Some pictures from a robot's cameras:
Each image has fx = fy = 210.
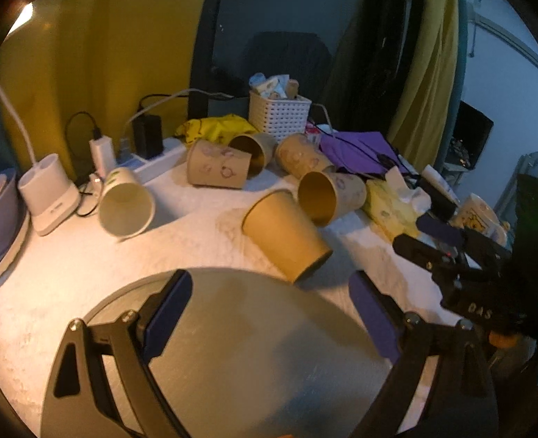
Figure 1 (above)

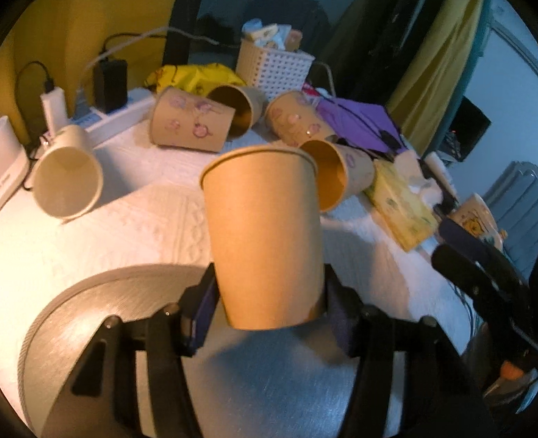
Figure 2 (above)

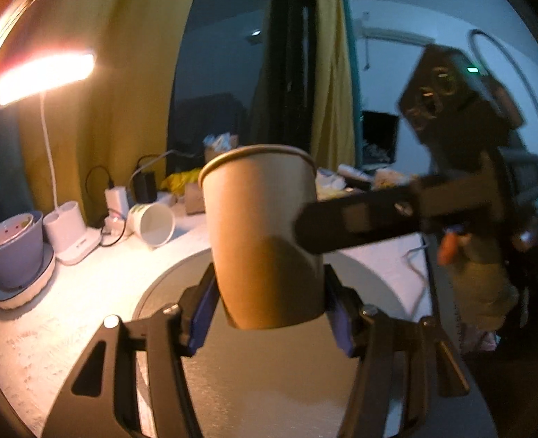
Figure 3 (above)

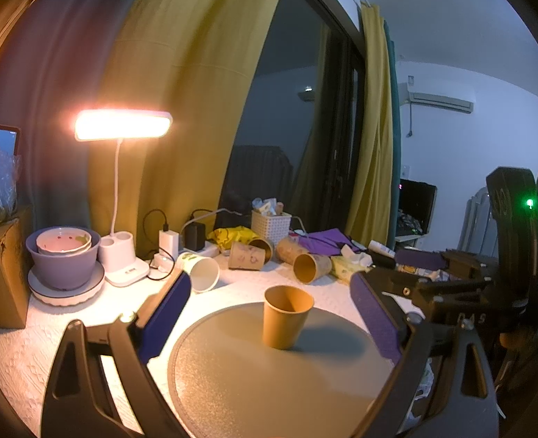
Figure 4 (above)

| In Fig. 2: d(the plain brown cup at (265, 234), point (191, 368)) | 0.10 m. |
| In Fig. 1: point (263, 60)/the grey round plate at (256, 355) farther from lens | Point (263, 60). |
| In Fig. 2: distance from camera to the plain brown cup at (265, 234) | 0.09 m. |
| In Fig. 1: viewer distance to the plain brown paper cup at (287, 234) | 0.19 m. |
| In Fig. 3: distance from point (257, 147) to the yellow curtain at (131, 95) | 0.42 m. |
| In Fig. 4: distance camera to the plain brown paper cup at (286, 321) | 0.25 m. |
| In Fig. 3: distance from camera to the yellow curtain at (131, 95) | 0.31 m. |
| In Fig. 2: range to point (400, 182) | 0.23 m. |
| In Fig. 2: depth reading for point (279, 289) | 0.09 m. |
